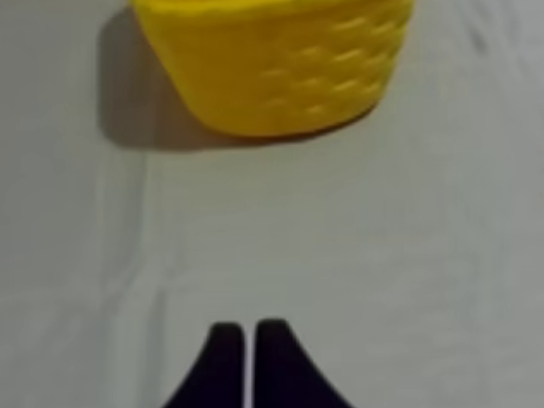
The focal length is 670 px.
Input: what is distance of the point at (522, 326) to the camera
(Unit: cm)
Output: It's about 32.6 cm away.
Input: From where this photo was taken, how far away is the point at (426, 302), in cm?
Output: Roughly 34.5 cm from the viewpoint.
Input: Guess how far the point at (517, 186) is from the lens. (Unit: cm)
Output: Its depth is about 39.9 cm.
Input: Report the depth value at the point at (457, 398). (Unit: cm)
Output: Somewhere near 30.2 cm.
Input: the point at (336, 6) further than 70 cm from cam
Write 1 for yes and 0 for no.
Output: 0
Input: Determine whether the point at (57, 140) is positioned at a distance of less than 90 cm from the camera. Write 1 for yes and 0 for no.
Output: 1
